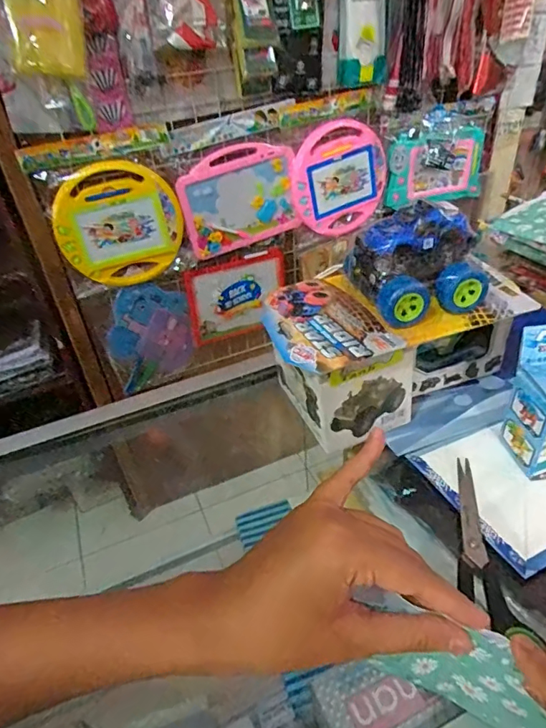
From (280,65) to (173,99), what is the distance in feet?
0.804

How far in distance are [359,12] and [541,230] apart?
0.813m

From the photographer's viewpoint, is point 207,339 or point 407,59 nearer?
point 407,59

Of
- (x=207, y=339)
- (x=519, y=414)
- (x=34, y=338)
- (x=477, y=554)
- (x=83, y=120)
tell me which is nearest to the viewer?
(x=477, y=554)

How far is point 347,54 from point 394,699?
121.3 cm

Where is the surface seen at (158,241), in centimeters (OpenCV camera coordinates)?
(-27.9, -30.0, 117.9)

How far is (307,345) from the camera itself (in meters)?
0.385

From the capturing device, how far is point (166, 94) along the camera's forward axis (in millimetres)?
1022

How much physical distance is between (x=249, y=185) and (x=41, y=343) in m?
0.675

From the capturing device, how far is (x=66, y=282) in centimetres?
116.5

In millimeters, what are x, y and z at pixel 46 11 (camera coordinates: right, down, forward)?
(-406, -631, 863)

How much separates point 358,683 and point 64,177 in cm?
108.6

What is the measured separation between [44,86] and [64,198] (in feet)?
0.710

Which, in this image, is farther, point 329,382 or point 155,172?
point 155,172

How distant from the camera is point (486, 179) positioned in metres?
1.528

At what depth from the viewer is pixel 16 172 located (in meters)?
1.147

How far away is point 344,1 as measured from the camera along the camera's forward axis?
3.433 feet

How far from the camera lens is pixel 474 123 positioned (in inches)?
51.99

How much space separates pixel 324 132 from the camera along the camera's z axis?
1.198m

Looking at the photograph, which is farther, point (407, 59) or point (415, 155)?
point (415, 155)

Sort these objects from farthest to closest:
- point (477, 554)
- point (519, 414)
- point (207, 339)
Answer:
point (207, 339), point (519, 414), point (477, 554)

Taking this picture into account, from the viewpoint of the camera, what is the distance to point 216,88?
105.1 cm

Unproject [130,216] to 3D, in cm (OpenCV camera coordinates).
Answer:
(-33.5, -34.5, 112.9)
